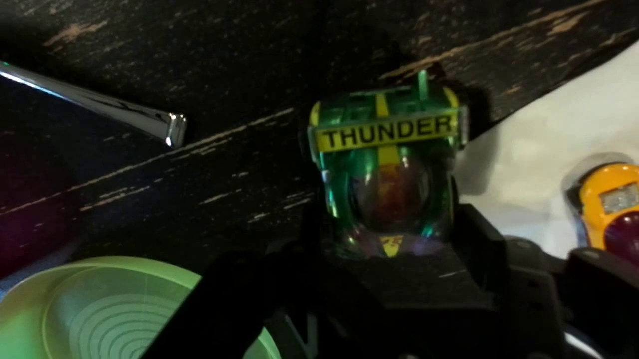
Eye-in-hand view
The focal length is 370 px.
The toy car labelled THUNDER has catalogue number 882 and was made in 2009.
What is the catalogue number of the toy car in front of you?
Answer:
Catalogue number 882
the green dish at (x=107, y=319) further from lens than the green toy car at (x=389, y=149)
Answer yes or no.
Answer:
yes
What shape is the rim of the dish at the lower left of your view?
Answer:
The rim of the dish is round.
Verify: the white paper at (x=534, y=144) has smaller depth from the camera than the spot at pixel (x=373, y=147). Answer yes or no.
Answer:
no
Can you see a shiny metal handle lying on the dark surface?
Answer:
Yes, a shiny metal handle lies on the dark surface at the upper left.
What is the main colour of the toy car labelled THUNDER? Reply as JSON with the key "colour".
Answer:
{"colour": "green"}
